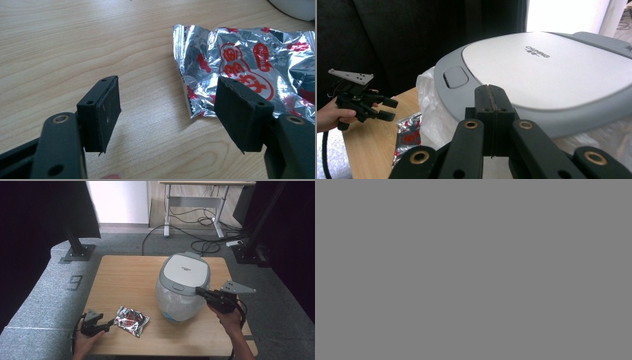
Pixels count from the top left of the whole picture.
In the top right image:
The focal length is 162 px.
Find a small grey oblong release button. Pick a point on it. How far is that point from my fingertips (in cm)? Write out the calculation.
Where the fingertips would meet: pixel (486, 98), depth ≈ 11.2 cm
Small grey oblong release button: pixel (455, 77), depth ≈ 16.3 cm
Forward = object depth − fingertip depth = 16.3 − 11.2 = 5.1 cm
Right of the fingertips ≈ -2.8 cm
Down from the fingertips ≈ -1.9 cm
Distance = √(forward² + right² + down²) = √(5.1² + (-2.8)² + (-1.9)²) = 6.1 cm
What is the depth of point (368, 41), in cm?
109.1
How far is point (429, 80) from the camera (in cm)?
18.4
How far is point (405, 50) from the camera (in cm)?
127.5
